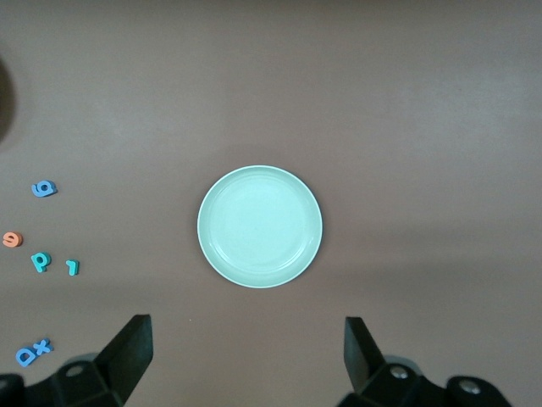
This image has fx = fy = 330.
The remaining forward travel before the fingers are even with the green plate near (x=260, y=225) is 38 centimeters.
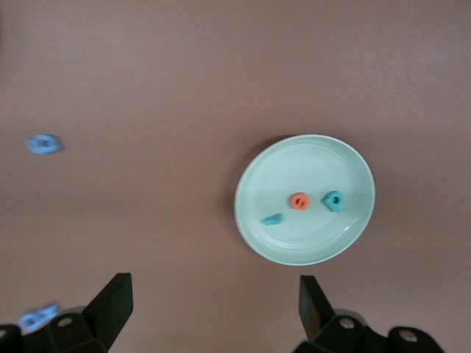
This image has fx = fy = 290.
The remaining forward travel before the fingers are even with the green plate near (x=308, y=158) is 24 centimeters.
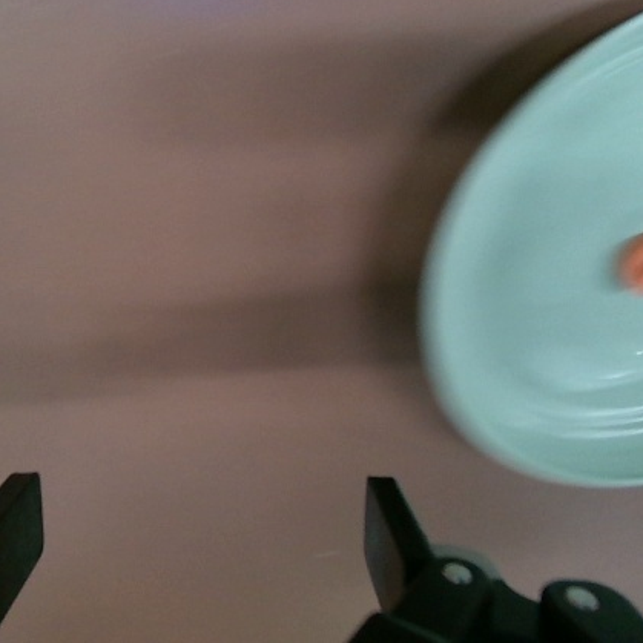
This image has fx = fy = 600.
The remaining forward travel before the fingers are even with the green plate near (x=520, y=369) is 8 centimeters.
